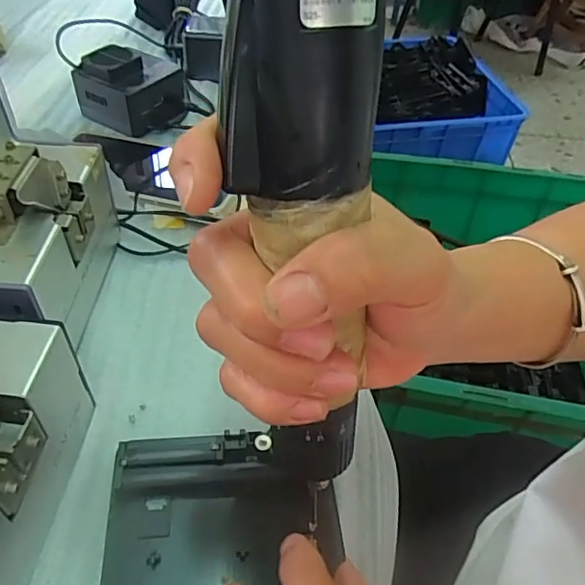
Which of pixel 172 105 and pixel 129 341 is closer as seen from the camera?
pixel 129 341

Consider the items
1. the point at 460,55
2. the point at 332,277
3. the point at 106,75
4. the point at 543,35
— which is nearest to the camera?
the point at 332,277

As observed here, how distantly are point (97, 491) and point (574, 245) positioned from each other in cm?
26.8

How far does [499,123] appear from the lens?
1.357 metres

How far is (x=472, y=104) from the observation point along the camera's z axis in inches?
57.60

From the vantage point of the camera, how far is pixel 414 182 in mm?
940

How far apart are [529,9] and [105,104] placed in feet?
8.165

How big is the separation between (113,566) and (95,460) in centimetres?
5.4

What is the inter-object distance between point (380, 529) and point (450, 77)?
1.464 metres

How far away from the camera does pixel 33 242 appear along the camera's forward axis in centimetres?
27.5

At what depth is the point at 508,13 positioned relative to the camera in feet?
7.897

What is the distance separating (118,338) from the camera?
1.080 feet

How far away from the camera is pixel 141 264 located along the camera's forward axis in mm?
376

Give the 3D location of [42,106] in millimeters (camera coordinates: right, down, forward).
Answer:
(-247, -184, 518)

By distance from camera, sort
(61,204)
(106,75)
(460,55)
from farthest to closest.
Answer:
(460,55) > (106,75) > (61,204)

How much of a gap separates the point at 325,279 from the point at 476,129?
1.351 meters

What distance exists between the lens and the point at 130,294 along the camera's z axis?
352 mm

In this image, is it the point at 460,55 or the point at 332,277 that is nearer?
the point at 332,277

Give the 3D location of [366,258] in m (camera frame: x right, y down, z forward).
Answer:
(0.020, -0.009, 0.146)

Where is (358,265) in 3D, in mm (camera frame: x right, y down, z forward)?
(18, -7, 146)

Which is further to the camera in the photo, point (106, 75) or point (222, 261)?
point (106, 75)

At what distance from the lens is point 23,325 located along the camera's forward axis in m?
0.241

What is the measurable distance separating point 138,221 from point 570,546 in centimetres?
33.7
